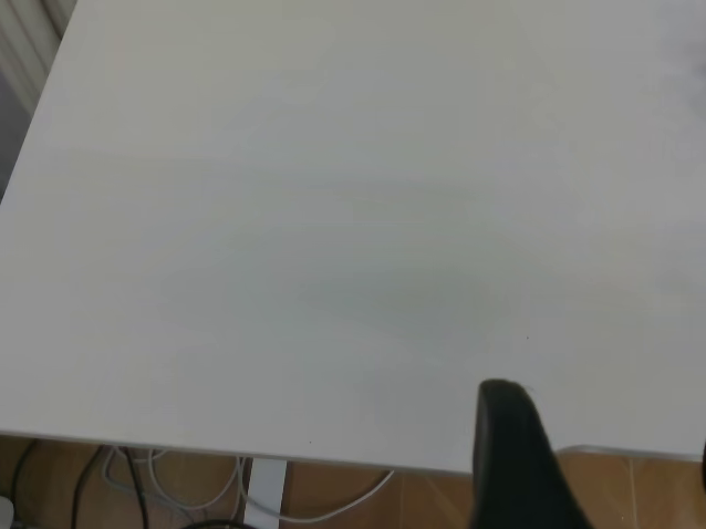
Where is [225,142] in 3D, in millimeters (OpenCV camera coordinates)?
(-104, -100, 555)

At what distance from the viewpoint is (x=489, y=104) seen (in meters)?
0.567

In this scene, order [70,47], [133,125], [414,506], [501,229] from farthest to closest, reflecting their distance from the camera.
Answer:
[414,506] → [70,47] → [133,125] → [501,229]

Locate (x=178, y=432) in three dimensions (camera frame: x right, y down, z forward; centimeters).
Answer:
(-11.3, 10.9, 44.4)

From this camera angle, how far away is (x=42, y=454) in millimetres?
1295

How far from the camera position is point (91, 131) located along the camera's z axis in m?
0.562

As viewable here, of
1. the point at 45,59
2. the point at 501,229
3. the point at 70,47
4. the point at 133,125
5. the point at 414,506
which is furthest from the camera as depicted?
the point at 414,506

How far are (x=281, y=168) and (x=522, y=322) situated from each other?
222 millimetres

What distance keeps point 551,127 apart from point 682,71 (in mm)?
130

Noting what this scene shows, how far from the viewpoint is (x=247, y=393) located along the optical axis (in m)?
0.456

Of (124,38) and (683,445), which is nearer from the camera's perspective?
(683,445)

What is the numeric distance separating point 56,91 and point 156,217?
0.161 metres

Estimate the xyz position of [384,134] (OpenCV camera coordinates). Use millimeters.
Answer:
(26, -107, 555)

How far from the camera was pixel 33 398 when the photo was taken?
0.456 m

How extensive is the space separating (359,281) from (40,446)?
1.062 m

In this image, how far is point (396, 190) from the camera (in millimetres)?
530

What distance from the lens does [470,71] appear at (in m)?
0.584

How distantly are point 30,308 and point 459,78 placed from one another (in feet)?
1.259

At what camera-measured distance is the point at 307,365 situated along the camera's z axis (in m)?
0.464

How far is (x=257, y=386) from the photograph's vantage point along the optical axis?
0.458m

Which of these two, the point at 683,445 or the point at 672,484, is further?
the point at 672,484

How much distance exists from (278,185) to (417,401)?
0.202 metres

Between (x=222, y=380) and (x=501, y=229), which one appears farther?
(x=501, y=229)
